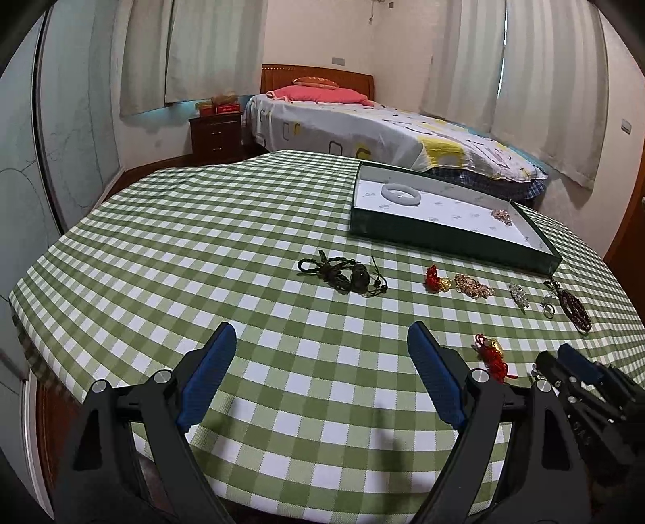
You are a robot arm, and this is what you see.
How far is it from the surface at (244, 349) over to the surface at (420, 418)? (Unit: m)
~0.13m
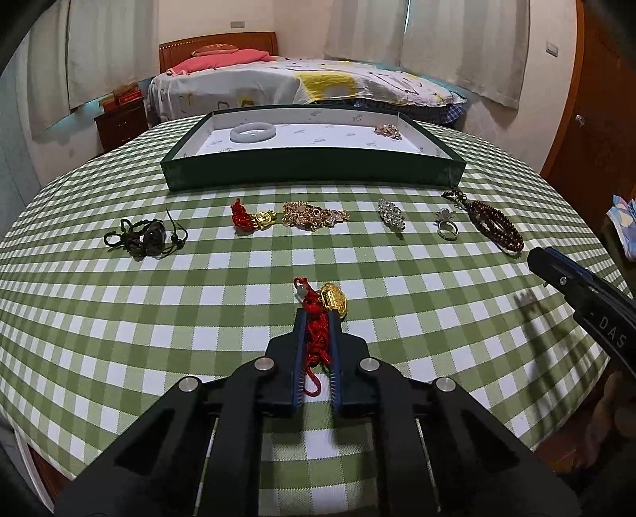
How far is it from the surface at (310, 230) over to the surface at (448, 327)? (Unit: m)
~0.12m
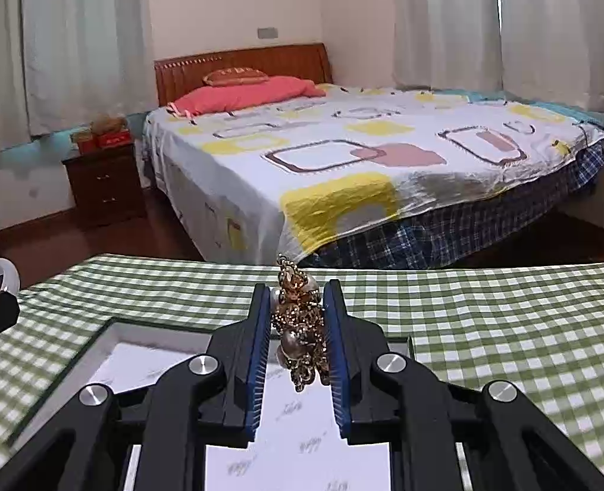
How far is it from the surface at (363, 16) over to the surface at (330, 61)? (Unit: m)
~0.55m
